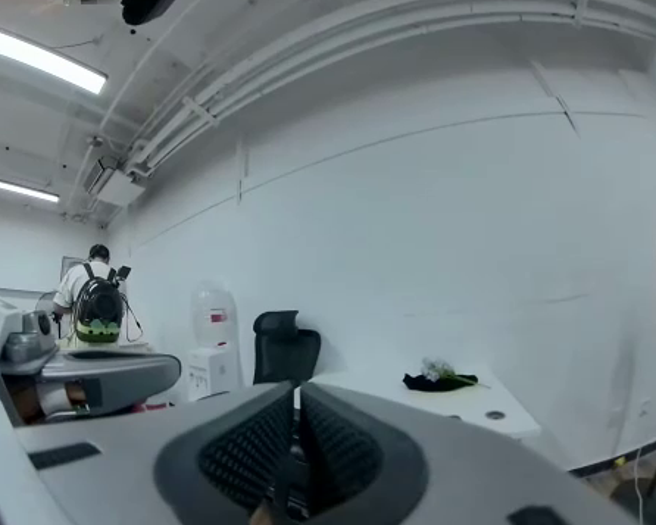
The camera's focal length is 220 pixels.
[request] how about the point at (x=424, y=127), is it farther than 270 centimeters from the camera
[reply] Nope
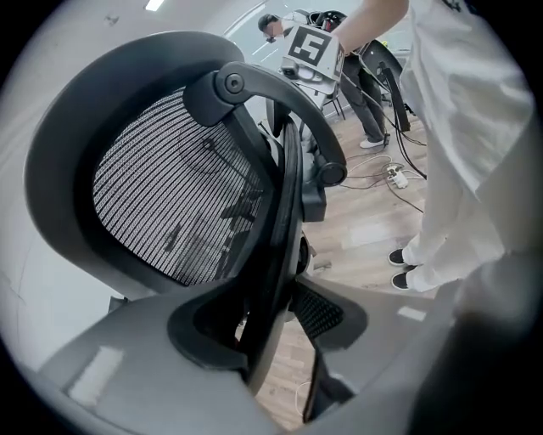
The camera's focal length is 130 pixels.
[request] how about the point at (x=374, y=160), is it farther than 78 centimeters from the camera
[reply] Yep
